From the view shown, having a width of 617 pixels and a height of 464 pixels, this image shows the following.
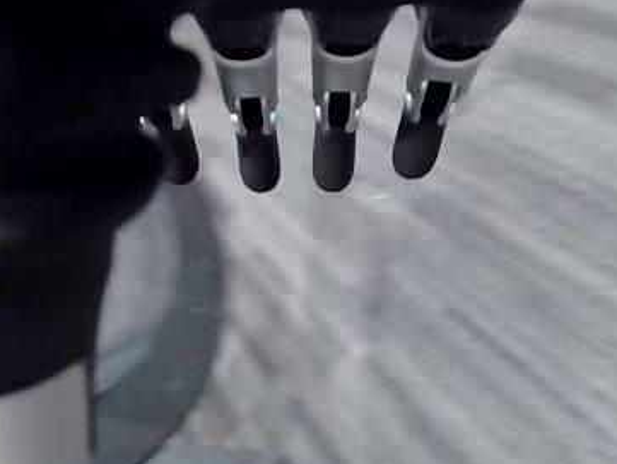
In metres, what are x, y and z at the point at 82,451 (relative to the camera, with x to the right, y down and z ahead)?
(-0.036, 0.035, 0.082)

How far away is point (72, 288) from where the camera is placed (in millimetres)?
64

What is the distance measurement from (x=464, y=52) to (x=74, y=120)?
99 millimetres

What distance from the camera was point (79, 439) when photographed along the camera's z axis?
0.080 m

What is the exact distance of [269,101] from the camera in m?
0.176

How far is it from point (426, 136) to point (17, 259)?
131 mm

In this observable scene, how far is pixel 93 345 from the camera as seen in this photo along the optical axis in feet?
0.246

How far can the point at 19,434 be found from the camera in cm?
7.1

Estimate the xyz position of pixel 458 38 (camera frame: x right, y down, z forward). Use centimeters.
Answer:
(3.1, -4.0, 11.7)

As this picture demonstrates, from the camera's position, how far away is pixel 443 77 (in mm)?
142

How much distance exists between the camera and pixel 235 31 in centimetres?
13.5

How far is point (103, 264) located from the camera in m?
0.067

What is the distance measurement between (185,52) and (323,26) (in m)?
0.070

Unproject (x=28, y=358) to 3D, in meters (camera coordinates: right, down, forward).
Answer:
(-0.034, 0.016, 0.066)

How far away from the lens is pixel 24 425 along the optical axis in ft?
0.231
